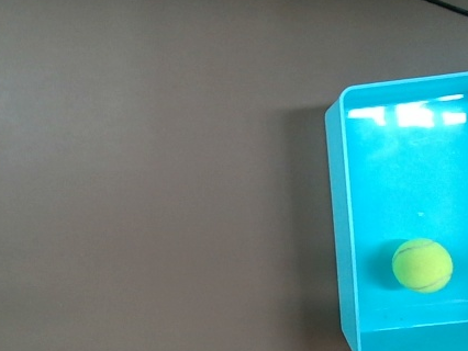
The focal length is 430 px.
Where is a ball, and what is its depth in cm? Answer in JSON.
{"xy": [422, 264], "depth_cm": 49.2}
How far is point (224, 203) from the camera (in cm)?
55.2
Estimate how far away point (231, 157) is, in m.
0.54
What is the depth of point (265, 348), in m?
0.57
